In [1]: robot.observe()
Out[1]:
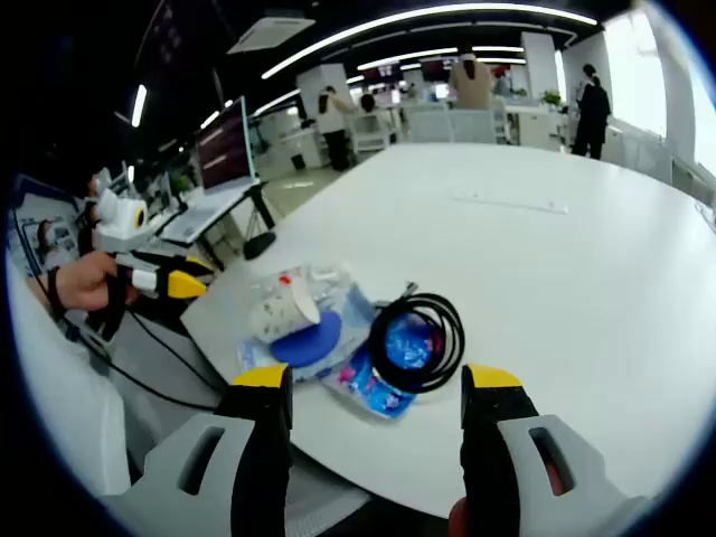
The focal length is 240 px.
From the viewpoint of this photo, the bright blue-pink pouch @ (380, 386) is 226 mm away.
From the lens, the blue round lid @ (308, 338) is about 300 mm away.
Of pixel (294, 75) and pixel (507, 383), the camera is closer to pixel (507, 383).
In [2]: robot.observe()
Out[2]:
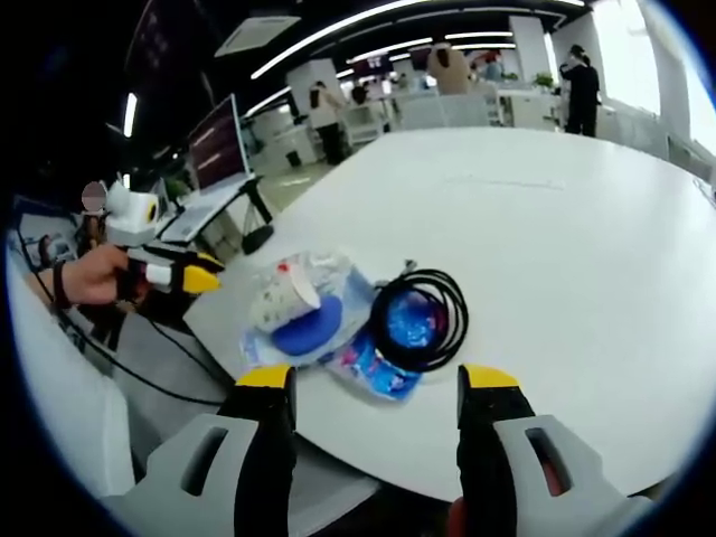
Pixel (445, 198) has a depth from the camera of 458 mm.
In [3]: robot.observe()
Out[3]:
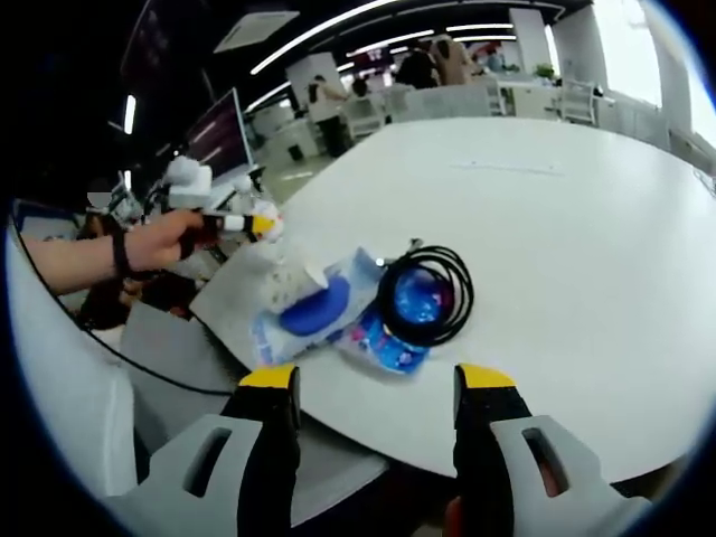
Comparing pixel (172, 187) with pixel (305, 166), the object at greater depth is pixel (305, 166).
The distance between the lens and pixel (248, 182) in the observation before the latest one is 529 mm.
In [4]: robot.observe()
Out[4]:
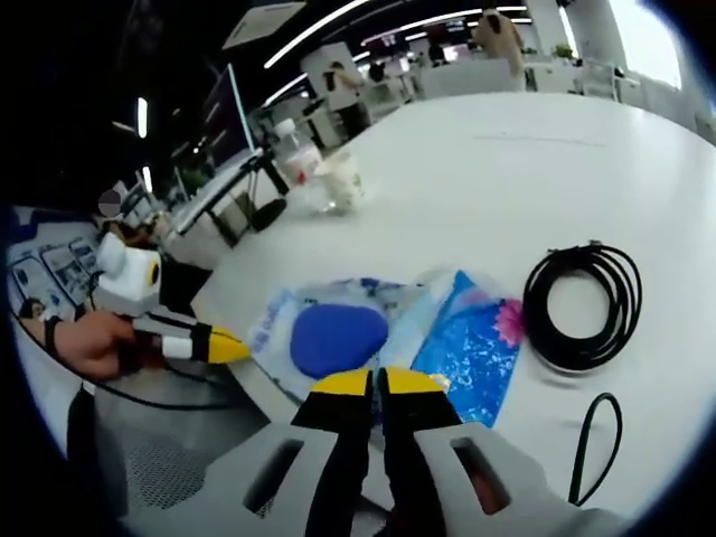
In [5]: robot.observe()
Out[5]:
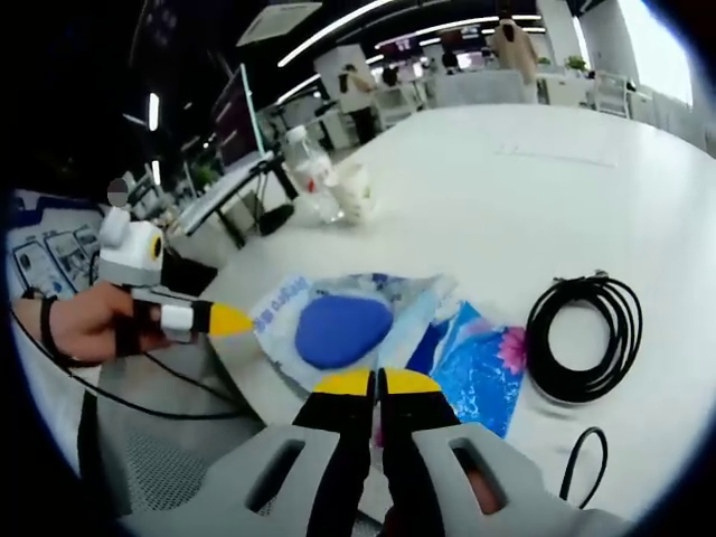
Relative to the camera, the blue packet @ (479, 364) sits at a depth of 156 mm.
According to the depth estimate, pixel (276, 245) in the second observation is 516 mm from the camera.
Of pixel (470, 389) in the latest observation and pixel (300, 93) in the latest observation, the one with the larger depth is pixel (300, 93) in the latest observation.
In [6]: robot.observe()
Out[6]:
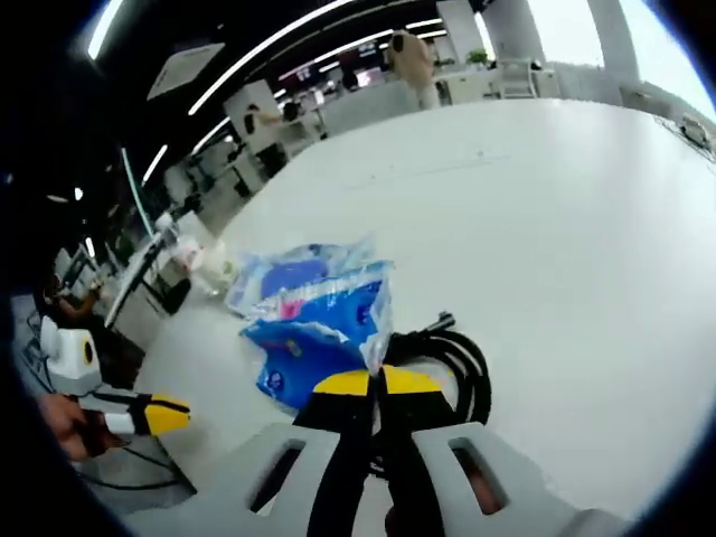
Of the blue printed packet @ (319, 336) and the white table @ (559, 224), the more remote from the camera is the white table.
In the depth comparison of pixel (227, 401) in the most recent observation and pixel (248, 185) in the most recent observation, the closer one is pixel (227, 401) in the most recent observation.
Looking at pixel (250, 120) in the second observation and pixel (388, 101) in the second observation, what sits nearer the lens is pixel (388, 101) in the second observation.
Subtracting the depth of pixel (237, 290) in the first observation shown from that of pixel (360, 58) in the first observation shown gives 2723 mm.
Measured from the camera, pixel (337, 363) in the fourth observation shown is 174 mm away.
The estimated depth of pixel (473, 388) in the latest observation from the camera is 133 mm.
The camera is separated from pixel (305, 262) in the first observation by 462 mm.
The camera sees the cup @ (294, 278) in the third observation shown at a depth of 280 mm.
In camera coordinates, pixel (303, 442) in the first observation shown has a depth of 196 mm.
